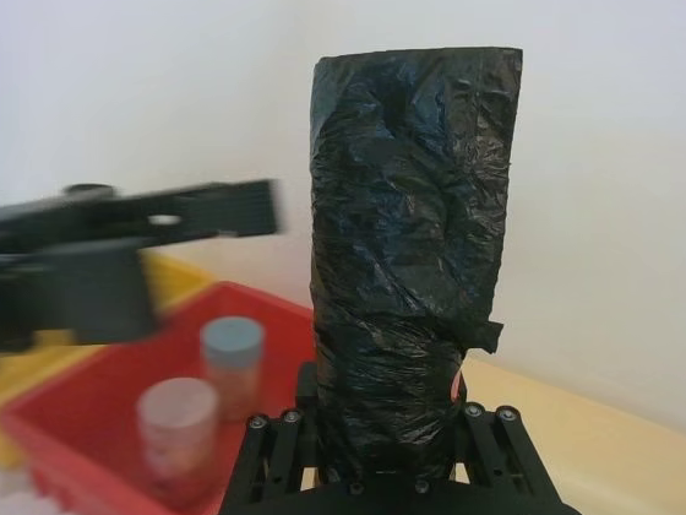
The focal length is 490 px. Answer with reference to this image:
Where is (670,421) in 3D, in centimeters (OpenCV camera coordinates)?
(29.7, 14.8, 42.2)

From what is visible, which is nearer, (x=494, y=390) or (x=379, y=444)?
(x=379, y=444)

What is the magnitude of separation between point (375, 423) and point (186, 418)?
236 mm

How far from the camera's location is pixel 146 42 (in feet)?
1.77

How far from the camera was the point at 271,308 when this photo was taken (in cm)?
48.9

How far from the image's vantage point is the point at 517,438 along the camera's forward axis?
13.5cm

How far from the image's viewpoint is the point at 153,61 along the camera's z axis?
542 mm

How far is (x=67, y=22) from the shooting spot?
584mm

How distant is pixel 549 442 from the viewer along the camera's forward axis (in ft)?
1.37

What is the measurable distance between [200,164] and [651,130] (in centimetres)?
44.6

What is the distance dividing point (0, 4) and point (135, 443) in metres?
0.59

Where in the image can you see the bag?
[406,256]

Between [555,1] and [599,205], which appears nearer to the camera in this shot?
[555,1]

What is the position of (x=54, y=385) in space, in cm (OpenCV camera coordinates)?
(-21.0, 9.4, 35.4)

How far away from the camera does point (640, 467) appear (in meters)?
0.39

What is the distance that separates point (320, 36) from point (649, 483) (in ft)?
1.59

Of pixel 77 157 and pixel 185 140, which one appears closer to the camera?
pixel 185 140

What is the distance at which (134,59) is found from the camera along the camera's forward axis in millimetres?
553
